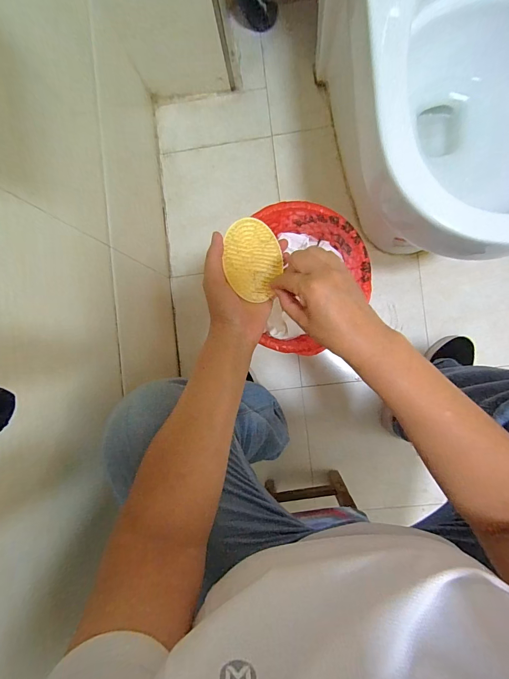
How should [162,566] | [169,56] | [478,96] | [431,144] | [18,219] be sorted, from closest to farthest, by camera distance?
[162,566] → [18,219] → [478,96] → [431,144] → [169,56]

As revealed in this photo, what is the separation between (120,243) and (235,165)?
404 mm

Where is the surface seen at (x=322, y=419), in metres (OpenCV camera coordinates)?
(0.164, 0.194, 0.811)

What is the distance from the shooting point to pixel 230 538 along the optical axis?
1.231 feet

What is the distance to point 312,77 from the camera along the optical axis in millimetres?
797

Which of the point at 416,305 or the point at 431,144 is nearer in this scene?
the point at 431,144

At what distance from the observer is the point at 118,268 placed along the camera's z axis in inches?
22.19

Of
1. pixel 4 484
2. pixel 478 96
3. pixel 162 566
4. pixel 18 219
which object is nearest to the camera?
pixel 162 566

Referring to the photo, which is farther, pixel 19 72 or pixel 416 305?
pixel 416 305

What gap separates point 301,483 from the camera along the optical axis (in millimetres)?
804

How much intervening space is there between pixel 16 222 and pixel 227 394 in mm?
286

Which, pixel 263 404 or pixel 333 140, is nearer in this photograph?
pixel 263 404

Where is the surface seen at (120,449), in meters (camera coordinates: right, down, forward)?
(-0.139, 0.114, 0.345)

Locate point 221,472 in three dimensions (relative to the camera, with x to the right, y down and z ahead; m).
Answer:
(-0.033, 0.133, 0.333)

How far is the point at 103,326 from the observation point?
50.6cm

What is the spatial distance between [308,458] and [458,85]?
777 millimetres

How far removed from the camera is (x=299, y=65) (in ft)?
2.626

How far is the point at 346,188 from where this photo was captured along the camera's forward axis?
0.799 meters

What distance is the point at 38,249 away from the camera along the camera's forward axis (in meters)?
0.382

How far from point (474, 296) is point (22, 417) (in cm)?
89.4

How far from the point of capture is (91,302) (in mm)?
479

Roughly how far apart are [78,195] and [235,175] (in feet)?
1.496

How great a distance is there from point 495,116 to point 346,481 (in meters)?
0.771
